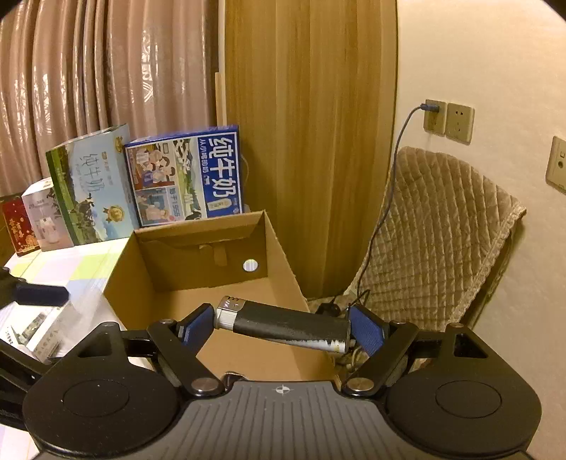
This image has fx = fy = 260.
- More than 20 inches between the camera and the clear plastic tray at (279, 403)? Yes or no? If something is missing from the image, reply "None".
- None
- Does this frame include the open cardboard box? Yes or no?
- yes
